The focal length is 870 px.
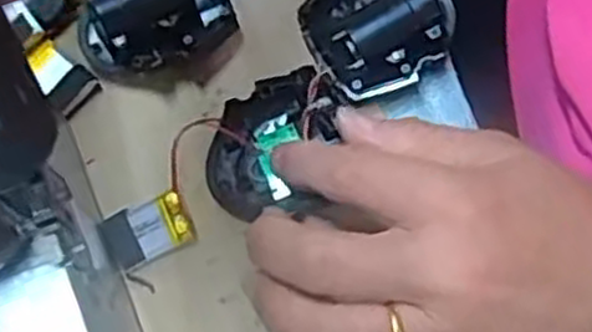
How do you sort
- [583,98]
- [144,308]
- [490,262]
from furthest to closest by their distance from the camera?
1. [583,98]
2. [144,308]
3. [490,262]

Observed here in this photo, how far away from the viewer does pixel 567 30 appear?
0.42m

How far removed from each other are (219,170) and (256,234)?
0.05 metres

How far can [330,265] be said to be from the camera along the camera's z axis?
0.898ft

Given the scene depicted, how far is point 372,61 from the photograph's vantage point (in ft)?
1.11

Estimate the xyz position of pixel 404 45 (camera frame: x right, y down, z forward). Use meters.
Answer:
(0.043, -0.047, 0.339)

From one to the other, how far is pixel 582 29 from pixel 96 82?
0.23 metres

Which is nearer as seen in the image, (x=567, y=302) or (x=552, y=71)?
(x=567, y=302)

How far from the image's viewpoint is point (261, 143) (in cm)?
34.0

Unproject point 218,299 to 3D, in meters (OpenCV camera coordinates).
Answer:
(-0.029, 0.050, 0.332)

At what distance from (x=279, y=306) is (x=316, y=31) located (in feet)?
0.37

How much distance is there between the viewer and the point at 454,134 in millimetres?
309

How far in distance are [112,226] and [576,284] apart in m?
0.17

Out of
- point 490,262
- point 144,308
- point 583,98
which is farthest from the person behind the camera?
point 583,98

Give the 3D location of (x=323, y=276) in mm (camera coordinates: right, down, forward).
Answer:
(9, 35, 276)

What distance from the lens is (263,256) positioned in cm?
29.7

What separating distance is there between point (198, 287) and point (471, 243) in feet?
0.37

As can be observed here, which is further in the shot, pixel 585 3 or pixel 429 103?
pixel 585 3

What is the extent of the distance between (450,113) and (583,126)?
0.09 meters

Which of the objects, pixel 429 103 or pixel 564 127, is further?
pixel 564 127

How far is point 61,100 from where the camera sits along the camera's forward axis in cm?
35.0

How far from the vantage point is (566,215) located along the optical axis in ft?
0.94

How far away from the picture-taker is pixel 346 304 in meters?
0.28
